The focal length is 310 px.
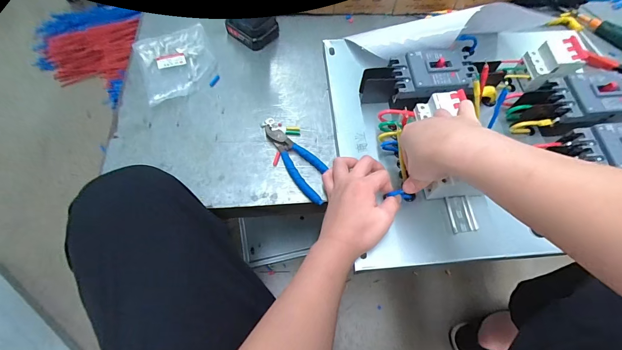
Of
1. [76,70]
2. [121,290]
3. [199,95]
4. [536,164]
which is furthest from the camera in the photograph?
[76,70]

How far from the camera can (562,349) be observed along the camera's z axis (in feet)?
1.190

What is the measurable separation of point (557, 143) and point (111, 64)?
1366 mm

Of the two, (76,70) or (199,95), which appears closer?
(199,95)

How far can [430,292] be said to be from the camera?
0.824 meters

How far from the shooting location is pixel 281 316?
28.6cm

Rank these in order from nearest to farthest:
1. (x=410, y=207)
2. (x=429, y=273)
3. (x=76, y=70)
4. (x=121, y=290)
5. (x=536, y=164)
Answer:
(x=536, y=164) < (x=121, y=290) < (x=410, y=207) < (x=429, y=273) < (x=76, y=70)

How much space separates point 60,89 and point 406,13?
1.177m

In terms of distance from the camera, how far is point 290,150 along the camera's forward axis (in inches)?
19.97

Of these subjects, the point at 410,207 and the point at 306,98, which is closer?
the point at 410,207

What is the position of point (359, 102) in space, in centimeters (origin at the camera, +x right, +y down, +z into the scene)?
(8.6, -12.7, 54.5)

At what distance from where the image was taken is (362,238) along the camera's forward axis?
1.256ft

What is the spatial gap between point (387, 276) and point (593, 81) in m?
0.589

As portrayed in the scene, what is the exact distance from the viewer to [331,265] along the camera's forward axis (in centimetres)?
34.2

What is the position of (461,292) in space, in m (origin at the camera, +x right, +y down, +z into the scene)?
(0.398, 0.310, 0.826)

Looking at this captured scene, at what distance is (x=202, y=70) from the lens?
0.588 m

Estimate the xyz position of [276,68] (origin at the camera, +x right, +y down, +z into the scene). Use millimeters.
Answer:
(-67, -207, 604)

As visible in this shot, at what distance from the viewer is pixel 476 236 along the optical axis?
43.9 centimetres

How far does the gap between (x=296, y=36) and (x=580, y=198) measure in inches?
22.42

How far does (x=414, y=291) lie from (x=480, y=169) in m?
0.646

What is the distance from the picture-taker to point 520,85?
1.820 ft

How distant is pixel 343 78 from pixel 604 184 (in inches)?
17.13
